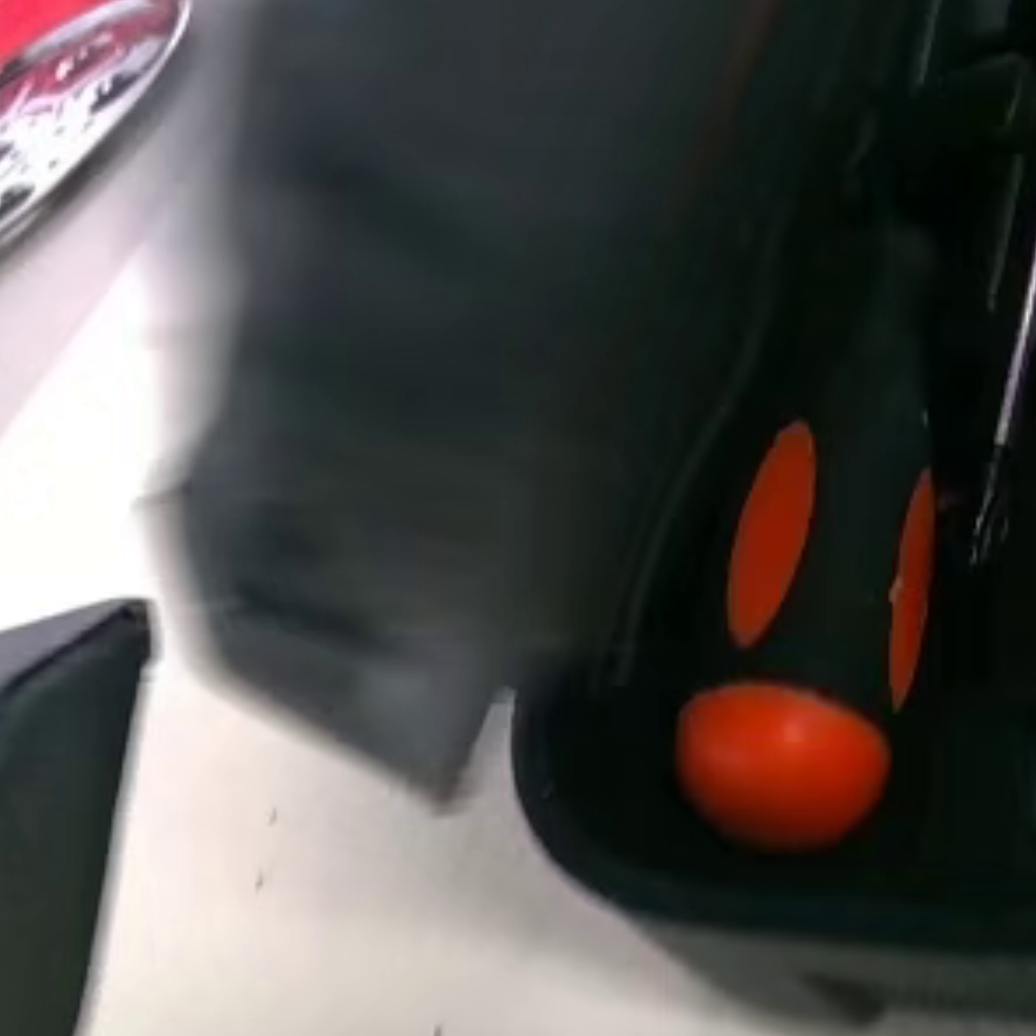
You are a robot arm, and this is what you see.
**So how far away from us is the screwdriver at <806, 652> in this picture, in cm?**
About 12.9 cm.

**Tell me how wide the screwdriver at <806, 652> is. (Unit: cm)**
About 1.9 cm.

